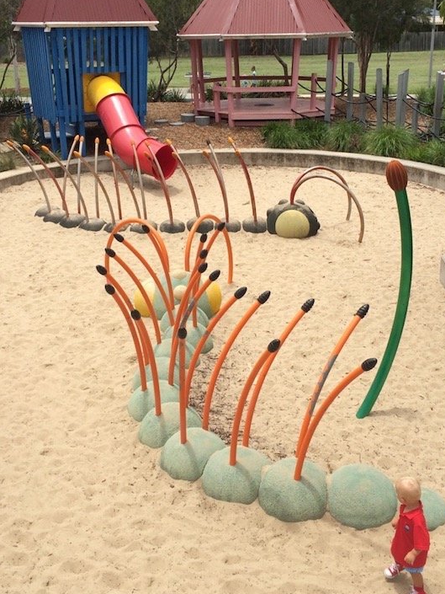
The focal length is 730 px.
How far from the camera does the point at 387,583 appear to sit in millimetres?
3980

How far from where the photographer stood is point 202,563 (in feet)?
13.5

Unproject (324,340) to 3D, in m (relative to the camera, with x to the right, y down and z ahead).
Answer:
(0.96, 0.41, 6.96)

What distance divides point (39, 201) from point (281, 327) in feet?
21.3

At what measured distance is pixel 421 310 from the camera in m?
7.66

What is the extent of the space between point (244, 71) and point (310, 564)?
128 feet

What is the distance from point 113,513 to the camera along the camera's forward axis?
4.55m

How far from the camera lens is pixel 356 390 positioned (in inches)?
239

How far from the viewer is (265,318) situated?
754cm

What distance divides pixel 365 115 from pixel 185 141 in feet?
15.2

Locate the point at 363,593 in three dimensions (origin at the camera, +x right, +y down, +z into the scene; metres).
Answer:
(0.74, 1.56, 3.92)

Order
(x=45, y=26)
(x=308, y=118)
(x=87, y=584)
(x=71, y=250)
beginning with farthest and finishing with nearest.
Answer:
(x=308, y=118)
(x=45, y=26)
(x=71, y=250)
(x=87, y=584)

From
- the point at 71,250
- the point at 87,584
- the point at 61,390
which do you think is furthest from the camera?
the point at 71,250

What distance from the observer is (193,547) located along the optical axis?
13.9 ft

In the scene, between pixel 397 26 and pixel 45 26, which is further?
pixel 397 26

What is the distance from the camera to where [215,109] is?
17650mm

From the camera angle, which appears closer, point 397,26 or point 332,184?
point 332,184

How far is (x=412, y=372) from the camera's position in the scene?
20.9 ft

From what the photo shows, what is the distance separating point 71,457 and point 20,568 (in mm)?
1081

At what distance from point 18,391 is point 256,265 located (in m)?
3.82

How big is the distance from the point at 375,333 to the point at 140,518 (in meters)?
3.47

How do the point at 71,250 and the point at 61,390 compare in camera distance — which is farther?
the point at 71,250

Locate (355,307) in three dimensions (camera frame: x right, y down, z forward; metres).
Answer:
(1.40, 0.11, 7.75)
